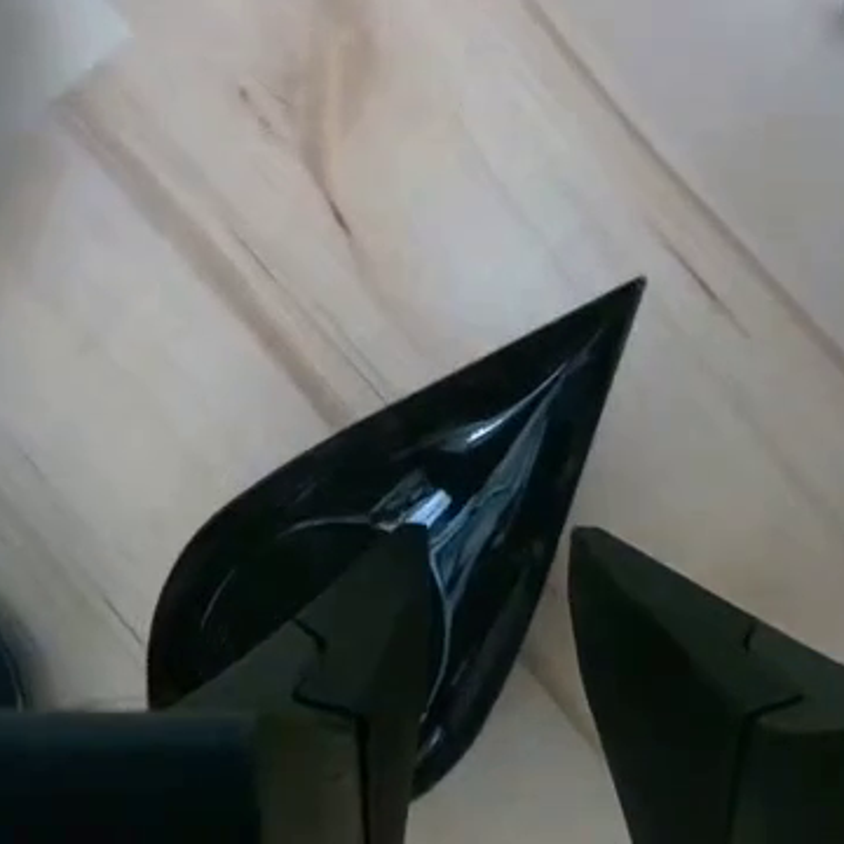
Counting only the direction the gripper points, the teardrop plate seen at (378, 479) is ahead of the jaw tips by 0.4 in.
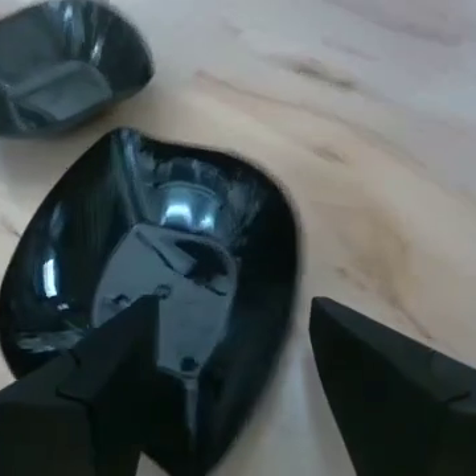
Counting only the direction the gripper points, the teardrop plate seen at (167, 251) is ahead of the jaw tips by 1.1 in.
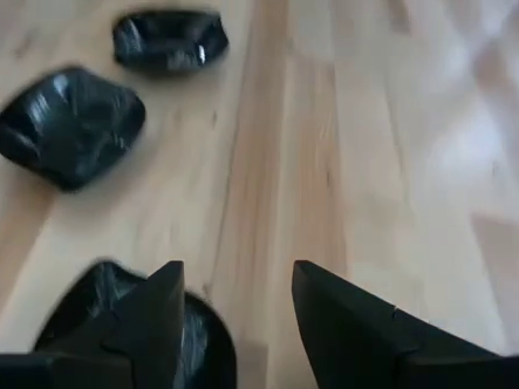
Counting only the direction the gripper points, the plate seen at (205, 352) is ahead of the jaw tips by 1.2 in.
